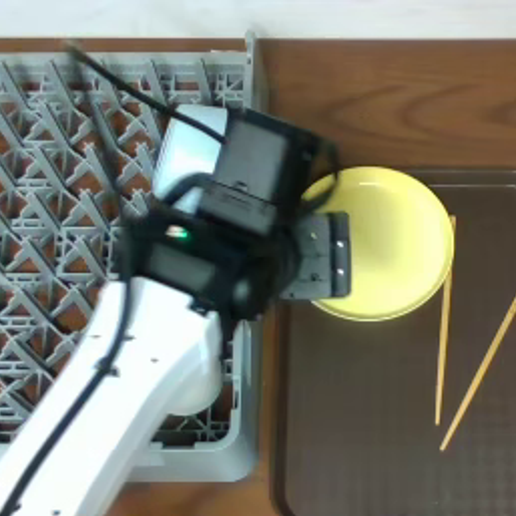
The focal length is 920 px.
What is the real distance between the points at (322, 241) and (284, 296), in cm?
5.1
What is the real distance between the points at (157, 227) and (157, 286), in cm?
4.0
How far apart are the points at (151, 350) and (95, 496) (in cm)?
8.1
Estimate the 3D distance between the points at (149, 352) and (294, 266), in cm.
20.1
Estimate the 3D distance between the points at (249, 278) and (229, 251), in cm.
1.9
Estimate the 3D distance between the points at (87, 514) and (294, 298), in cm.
28.4
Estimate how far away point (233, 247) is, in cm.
51.6
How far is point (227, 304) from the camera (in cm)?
52.4
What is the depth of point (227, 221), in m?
0.565
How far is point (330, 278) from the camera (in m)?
0.685
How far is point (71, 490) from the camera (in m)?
0.439
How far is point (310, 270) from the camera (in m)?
0.687
